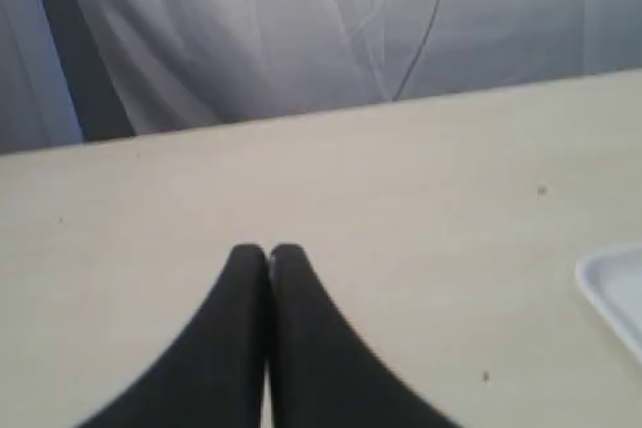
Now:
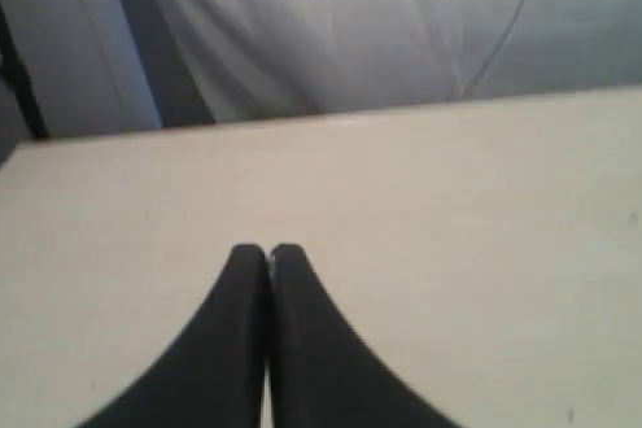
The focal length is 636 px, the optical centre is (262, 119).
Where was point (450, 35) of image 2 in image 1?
[373, 42]
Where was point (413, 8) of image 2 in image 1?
[336, 15]
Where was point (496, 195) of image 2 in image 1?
[415, 166]
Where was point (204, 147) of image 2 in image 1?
[125, 141]
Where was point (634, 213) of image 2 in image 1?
[547, 174]
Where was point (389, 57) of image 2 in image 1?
[315, 66]
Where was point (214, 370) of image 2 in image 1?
on the gripper
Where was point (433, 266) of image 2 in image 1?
[353, 226]
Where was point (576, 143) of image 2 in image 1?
[491, 123]
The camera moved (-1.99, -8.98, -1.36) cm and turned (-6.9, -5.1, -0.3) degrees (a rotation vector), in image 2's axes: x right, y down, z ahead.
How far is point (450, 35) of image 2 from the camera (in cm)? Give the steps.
Same point in image 1: (373, 42)
Lens distortion: small
Corrected for the turn = (373, 42) rotated by (6.9, 5.1, 0.3) degrees = (436, -39)
Disparity in y = -39 - 35 = -74 px
Pixels from centre = -39 - 119 = -158 px
Depth = (focal length * move down - pixels from centre * move ahead) / disparity = (636 * (-8.98) - (-158) * (-1.36)) / (-74) = (-5711.28 - 214.88) / (-74) = -5926.16 / (-74) = 80.1 cm
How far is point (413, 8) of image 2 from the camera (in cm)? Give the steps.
Same point in image 1: (336, 15)
Lens distortion: small
Corrected for the turn = (336, 15) rotated by (6.9, 5.1, 0.3) degrees = (398, -67)
Disparity in y = -67 - 8 = -75 px
Pixels from centre = -67 - 119 = -186 px
Depth = (focal length * move down - pixels from centre * move ahead) / disparity = (636 * (-8.98) - (-186) * (-1.36)) / (-75) = (-5711.28 - 252.96) / (-75) = -5964.24 / (-75) = 79.5 cm
